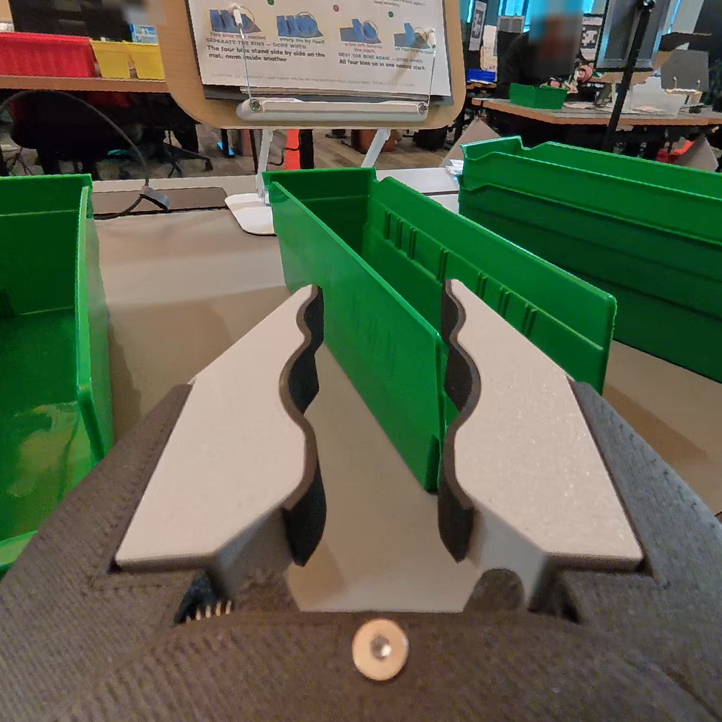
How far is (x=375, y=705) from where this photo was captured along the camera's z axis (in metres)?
0.048

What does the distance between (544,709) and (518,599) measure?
1.3 cm

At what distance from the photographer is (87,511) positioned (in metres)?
0.073

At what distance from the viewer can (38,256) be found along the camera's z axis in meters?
0.359

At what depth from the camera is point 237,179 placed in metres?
0.742

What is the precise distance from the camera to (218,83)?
0.440 metres

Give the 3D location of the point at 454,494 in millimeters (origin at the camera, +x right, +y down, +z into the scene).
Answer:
(15, 21, 72)

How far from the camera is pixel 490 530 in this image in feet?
0.227

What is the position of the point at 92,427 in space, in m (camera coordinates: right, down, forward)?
(-0.084, 0.020, 0.152)

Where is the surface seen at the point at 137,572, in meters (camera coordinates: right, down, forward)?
(-0.029, 0.028, 0.065)

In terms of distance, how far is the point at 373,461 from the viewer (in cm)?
26.3

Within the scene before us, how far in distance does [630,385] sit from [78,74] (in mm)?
1852

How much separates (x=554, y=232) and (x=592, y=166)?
0.117 metres

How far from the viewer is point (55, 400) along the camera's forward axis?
0.298 m

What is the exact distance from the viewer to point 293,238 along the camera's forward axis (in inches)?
13.89
